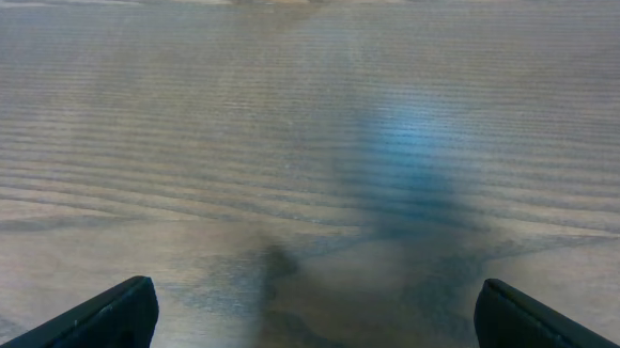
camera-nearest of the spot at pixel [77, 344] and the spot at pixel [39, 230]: The spot at pixel [77, 344].
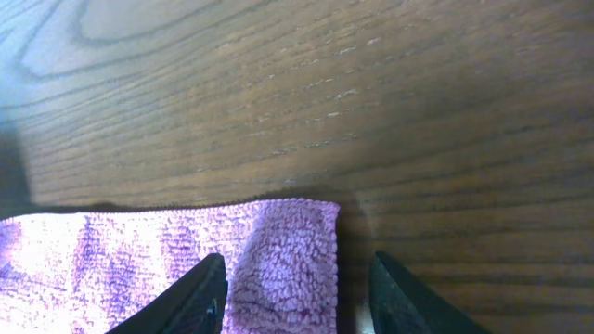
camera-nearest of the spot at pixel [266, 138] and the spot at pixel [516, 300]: The spot at pixel [516, 300].
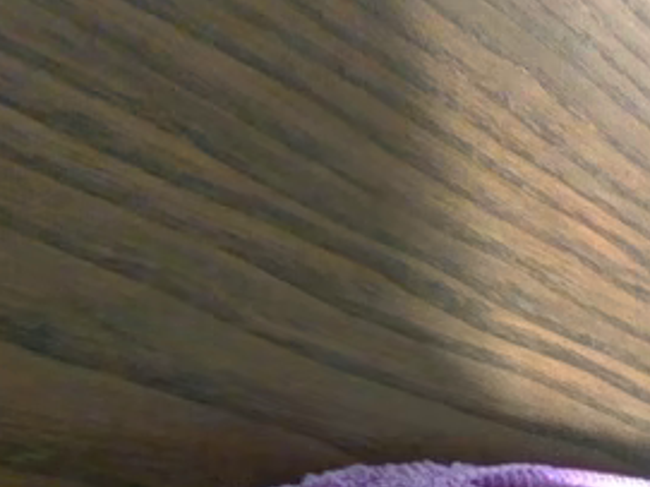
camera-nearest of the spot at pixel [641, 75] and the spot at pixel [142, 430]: The spot at pixel [142, 430].
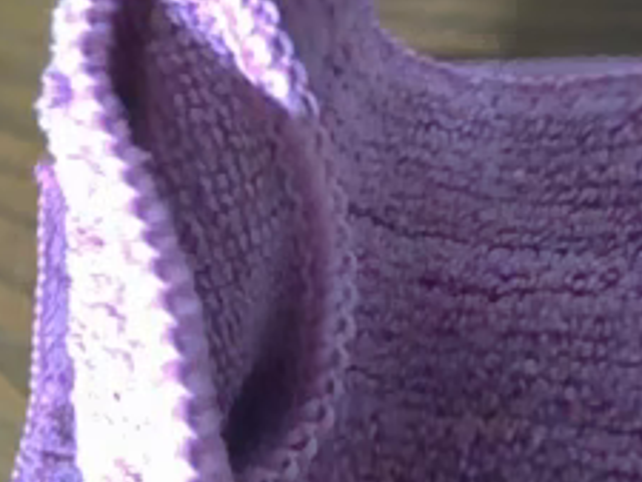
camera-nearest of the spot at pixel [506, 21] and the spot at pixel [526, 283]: The spot at pixel [526, 283].
